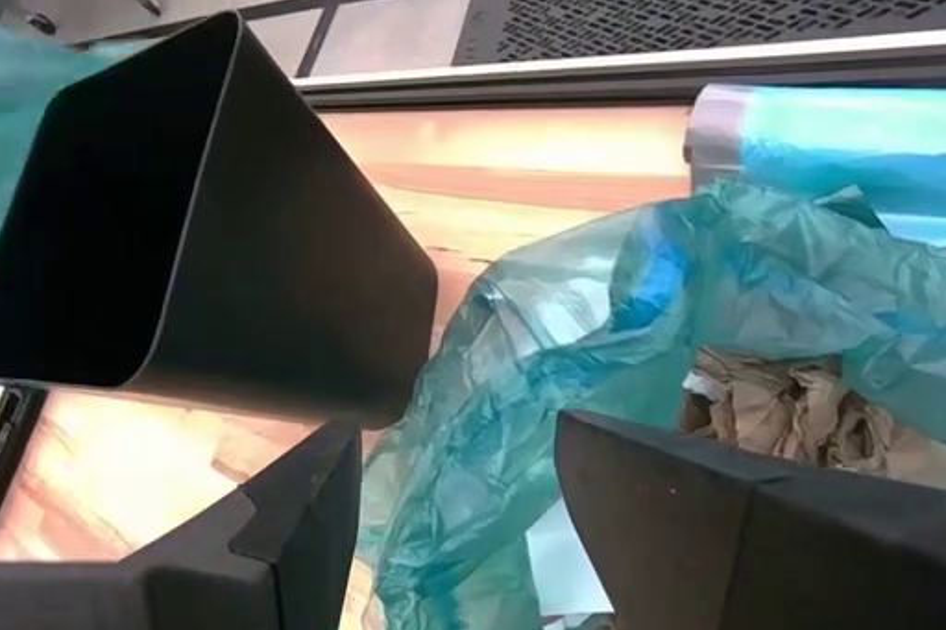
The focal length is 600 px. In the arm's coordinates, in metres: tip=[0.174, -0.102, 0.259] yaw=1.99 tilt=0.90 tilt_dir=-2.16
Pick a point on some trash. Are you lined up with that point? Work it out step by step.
Trash: at (786, 411)
Spot straight below the gripper: (704, 515)
Error right in the image ~ 0.050 m
Error up in the image ~ 0.036 m
Image right, in the arm's axes = (cos(yaw), sin(yaw)) = (cos(1.99), sin(1.99)) = (-0.407, 0.913)
Image up, in the arm's axes = (-sin(yaw), cos(yaw)) = (-0.913, -0.407)
Move = error right * image right + error up * image up = 0.050 * (-0.407, 0.913) + 0.036 * (-0.913, -0.407) = (-0.053, 0.031) m
Goal = tip + move = (0.174, -0.102) + (-0.053, 0.031) = (0.121, -0.071) m
Length of the move = sqrt((-0.053)**2 + 0.031**2) = 0.061 m
Lined up (within 0.02 m)? 0.061 >= 0.02, so no
